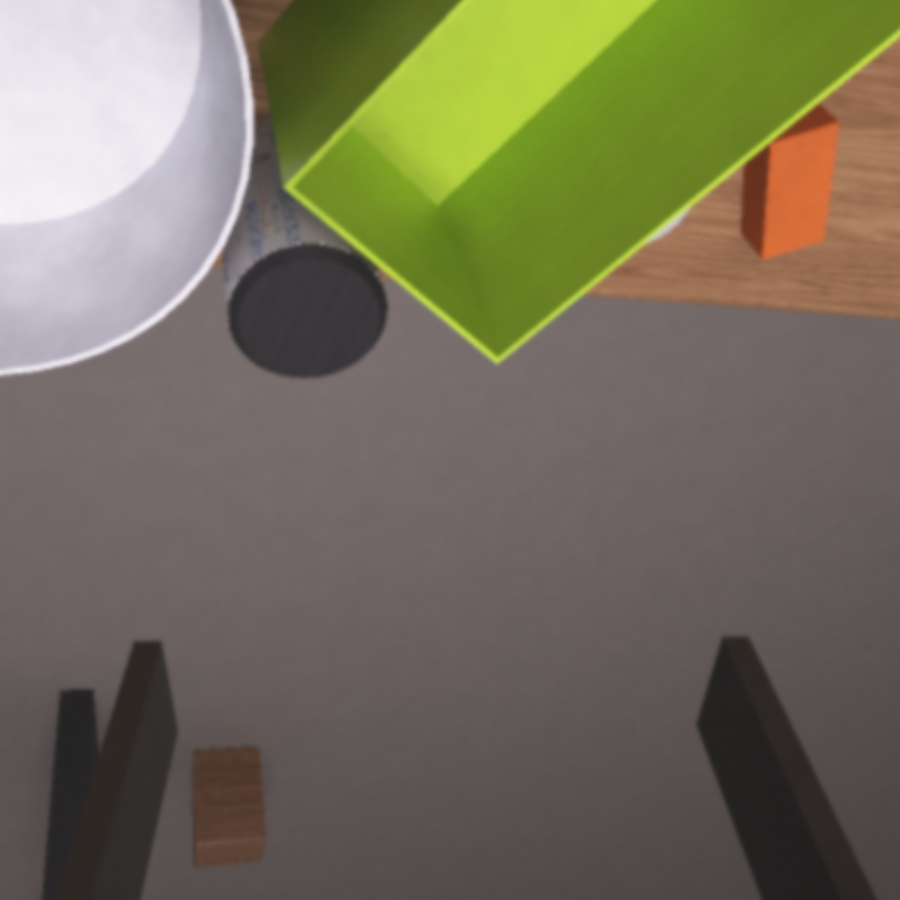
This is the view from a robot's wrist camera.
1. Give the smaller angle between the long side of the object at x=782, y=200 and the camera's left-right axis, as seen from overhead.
About 78°
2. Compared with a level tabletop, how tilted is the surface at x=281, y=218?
About 90°
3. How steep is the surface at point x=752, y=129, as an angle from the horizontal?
About 90°
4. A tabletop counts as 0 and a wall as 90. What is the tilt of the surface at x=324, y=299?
About 0°
